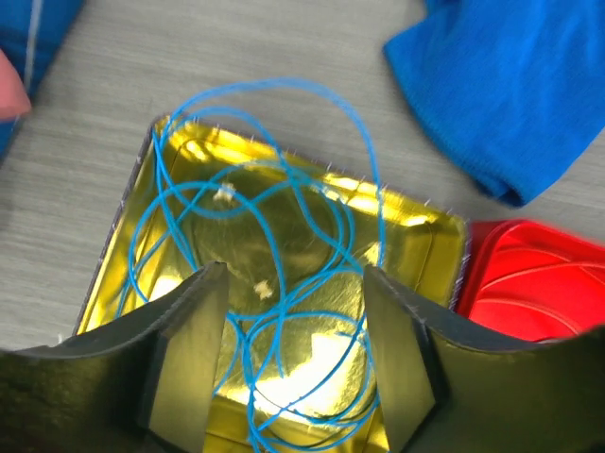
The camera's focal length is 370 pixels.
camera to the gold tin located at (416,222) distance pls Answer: approximately 23.0 centimeters
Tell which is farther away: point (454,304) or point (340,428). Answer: point (340,428)
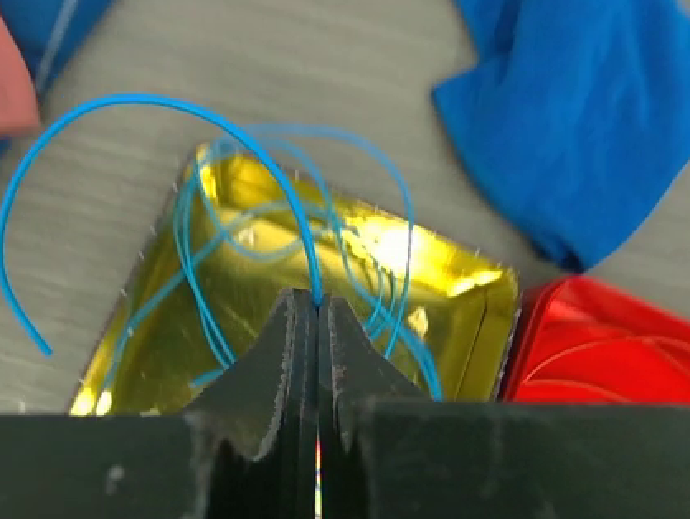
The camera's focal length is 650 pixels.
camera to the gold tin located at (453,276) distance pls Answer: approximately 34.4 centimeters
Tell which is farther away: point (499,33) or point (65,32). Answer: point (499,33)
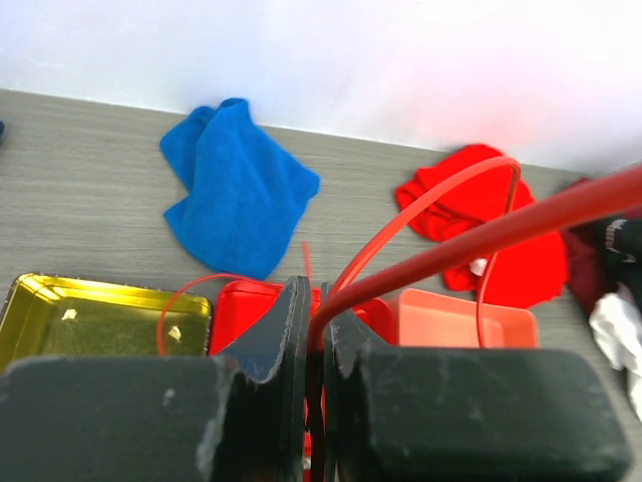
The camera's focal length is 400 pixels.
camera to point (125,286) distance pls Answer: approximately 36.2 centimeters
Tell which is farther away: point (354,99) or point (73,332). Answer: point (354,99)
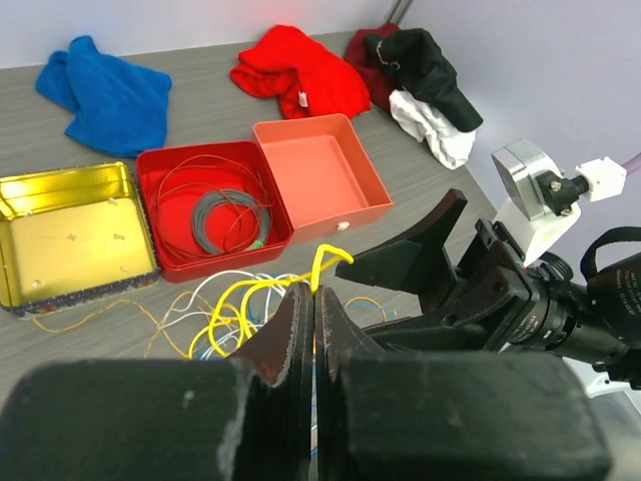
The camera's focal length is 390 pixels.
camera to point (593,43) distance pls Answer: approximately 63.1 centimeters
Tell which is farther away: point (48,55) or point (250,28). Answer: point (250,28)
